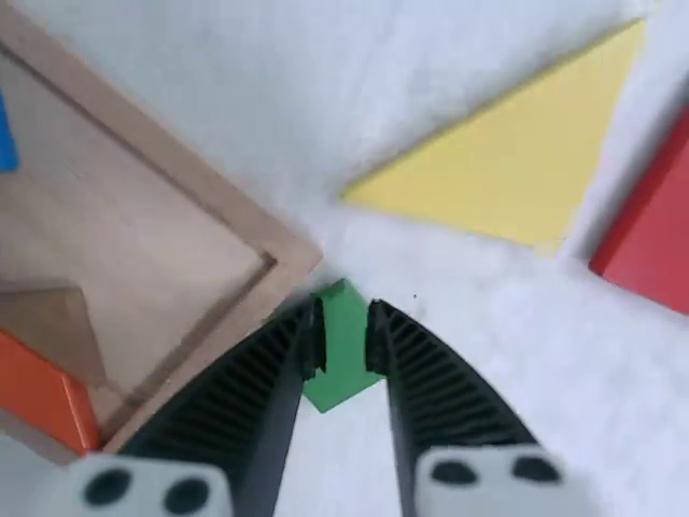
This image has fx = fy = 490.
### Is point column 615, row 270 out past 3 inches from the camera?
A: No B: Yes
B: Yes

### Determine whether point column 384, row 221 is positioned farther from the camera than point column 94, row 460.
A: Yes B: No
A: Yes

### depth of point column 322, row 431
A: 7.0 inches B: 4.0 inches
A: 7.0 inches

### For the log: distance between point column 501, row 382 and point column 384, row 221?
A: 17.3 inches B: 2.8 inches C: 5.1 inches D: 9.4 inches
B: 2.8 inches

